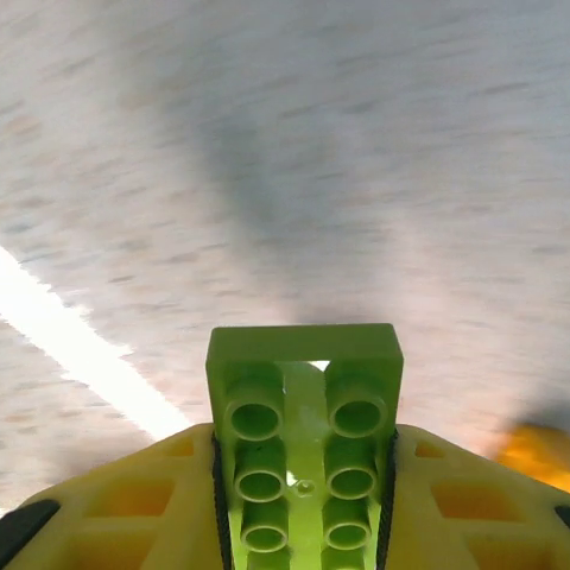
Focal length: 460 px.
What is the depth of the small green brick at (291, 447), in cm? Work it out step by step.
Actual span ≈ 2.9 cm
Edges: (221, 447), (386, 447)
Span in the image = 386 − 221 = 165 px
Distance = focal length × actual span ÷ span in the image = 460 × 2.9 ÷ 165 = 8.1 cm
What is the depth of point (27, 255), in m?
0.127
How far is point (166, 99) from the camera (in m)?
0.120
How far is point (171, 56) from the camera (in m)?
0.117
